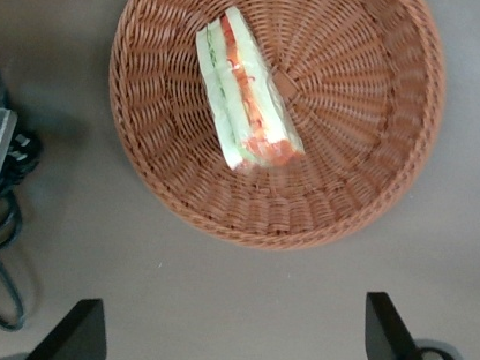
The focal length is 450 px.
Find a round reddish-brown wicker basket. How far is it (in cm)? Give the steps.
Position in the image: (379, 92)
Edge pixels: (110, 80), (443, 80)
Apparent span = 443 − 110 = 333 px
Real span ≈ 29.2 cm
Depth = focal length × real span ÷ apparent span = 450 × 29.2 ÷ 333 = 39.5 cm
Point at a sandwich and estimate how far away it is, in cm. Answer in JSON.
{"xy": [245, 104], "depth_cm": 34.4}
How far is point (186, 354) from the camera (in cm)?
51.1
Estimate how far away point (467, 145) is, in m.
0.458
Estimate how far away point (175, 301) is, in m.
0.496
